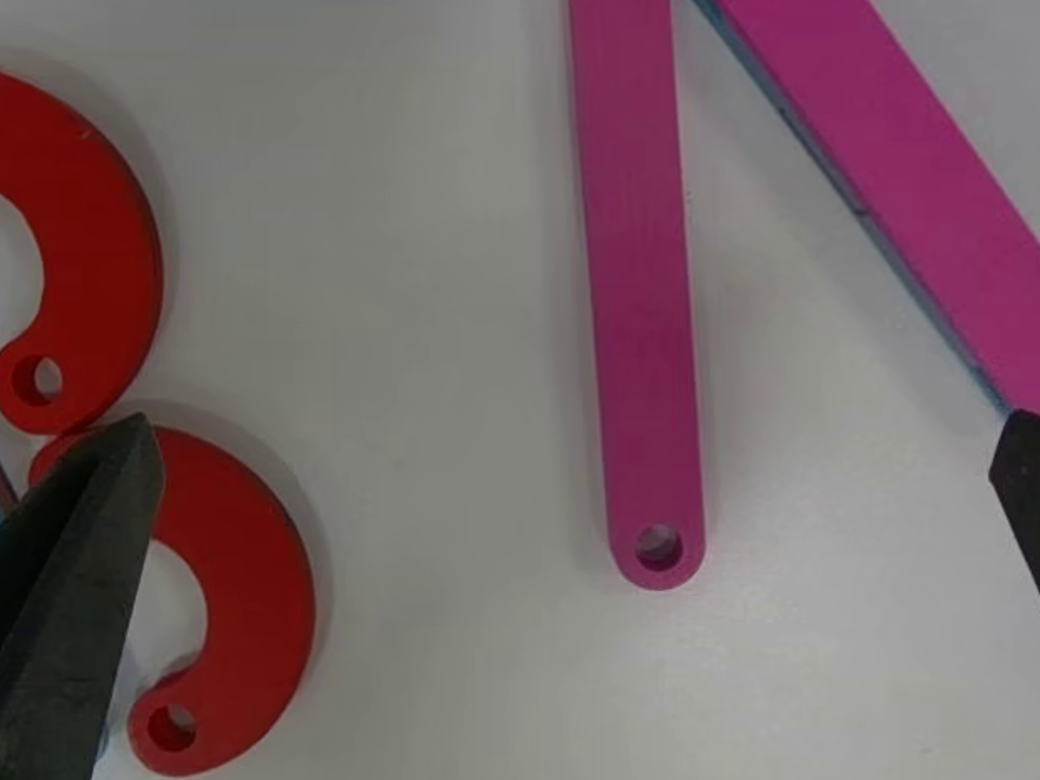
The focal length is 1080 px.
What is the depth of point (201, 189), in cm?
20.2
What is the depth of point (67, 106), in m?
0.195
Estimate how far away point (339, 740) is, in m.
0.219
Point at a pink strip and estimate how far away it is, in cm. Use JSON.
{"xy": [798, 10], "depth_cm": 18.4}
